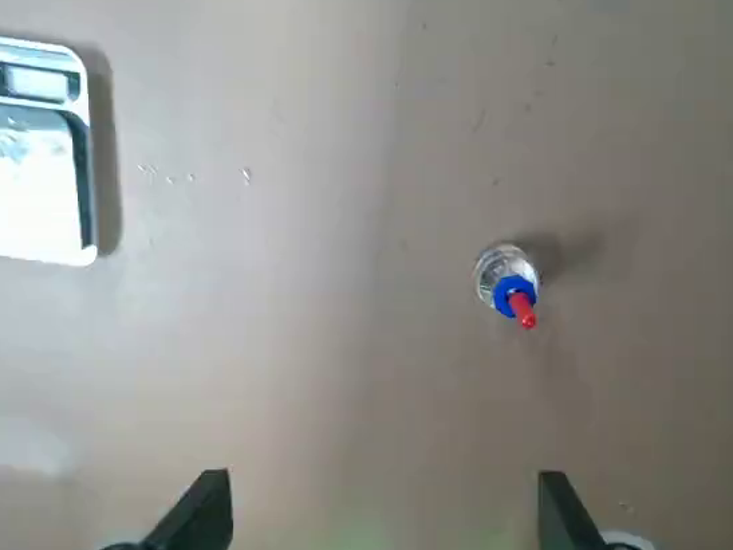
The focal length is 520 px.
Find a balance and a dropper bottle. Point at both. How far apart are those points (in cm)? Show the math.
Balance: at (39, 164), depth ≈ 48.7 cm
Dropper bottle: at (505, 286), depth ≈ 43.1 cm
Difference across the image ≈ 44.6 cm
Depth difference = 48.7 − 43.1 = 5.6 cm
Distance = √(difference across the image² + depth difference²) = √(44.6² + 5.6²) = 45.0 cm
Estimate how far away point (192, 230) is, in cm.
53.5
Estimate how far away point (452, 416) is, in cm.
59.0
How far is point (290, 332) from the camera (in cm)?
56.6
